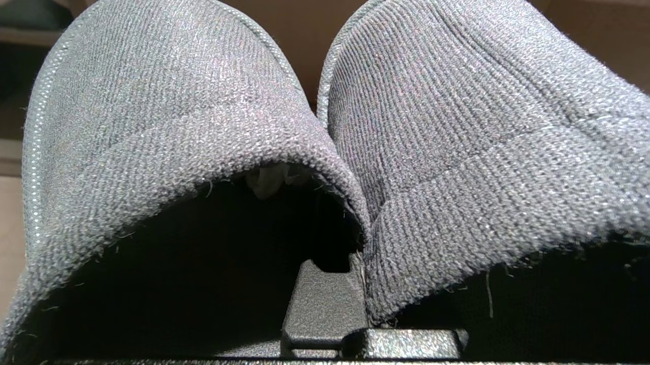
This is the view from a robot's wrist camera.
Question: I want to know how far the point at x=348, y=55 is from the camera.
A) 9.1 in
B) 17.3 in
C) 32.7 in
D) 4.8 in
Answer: D

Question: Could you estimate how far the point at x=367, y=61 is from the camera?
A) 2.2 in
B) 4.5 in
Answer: B

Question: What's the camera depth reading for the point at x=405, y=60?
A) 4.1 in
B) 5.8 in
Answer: A

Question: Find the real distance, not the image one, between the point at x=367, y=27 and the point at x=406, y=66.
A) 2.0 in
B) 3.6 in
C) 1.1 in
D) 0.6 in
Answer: C

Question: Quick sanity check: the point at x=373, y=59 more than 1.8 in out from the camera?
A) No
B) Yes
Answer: B

